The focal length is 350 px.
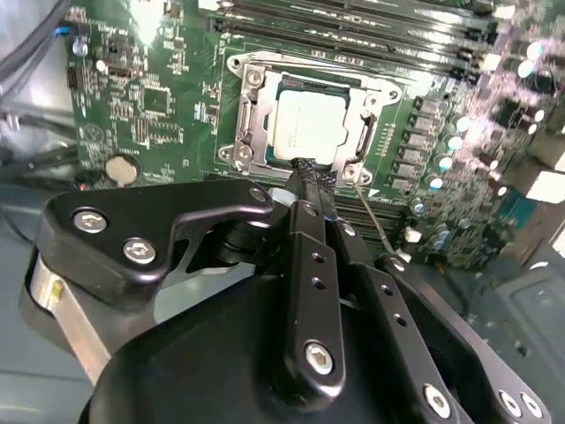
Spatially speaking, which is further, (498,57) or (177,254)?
(498,57)

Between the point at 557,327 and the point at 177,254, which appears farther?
the point at 557,327

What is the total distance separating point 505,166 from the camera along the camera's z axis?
0.748ft

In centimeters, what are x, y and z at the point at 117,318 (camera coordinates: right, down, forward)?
(-3.2, 2.1, 6.8)

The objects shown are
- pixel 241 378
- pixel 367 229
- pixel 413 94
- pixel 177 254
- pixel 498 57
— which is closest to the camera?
pixel 241 378

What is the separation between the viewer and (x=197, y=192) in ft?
0.321

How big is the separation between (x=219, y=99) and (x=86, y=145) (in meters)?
0.094

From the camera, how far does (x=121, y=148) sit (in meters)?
0.227

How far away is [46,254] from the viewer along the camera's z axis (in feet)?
0.228

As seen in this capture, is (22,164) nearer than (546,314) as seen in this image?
No

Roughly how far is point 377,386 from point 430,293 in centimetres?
4.7

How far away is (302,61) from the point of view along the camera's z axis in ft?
0.643

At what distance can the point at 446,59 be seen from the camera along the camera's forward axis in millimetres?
194

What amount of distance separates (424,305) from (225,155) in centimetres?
16.2

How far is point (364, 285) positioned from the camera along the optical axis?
9.2 centimetres

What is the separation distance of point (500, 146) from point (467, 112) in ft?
0.113

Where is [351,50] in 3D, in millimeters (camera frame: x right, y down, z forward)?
(39, -88, 193)

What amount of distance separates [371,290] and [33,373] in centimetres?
14.6

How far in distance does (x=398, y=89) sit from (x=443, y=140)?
0.148ft

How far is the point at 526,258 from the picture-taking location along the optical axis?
231 mm

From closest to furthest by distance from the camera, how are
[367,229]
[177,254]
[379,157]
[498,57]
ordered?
[177,254] → [498,57] → [379,157] → [367,229]

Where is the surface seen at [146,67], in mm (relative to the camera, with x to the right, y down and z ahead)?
(-77, -82, 201)

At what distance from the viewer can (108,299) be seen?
0.069m
